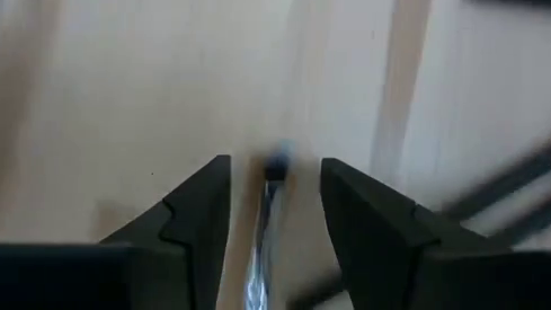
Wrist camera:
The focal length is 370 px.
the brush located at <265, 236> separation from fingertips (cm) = 2.0
